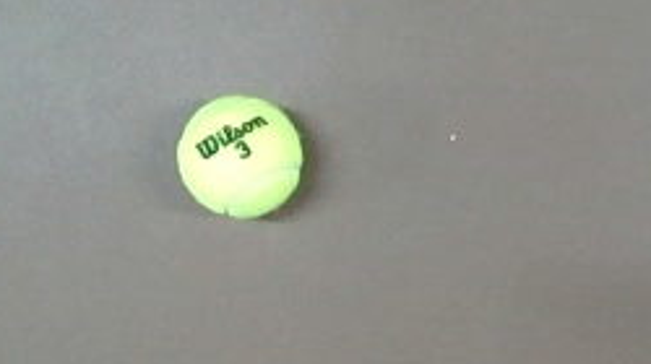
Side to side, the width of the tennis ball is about 2.7 inches.
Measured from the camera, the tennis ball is 21.4 inches away.
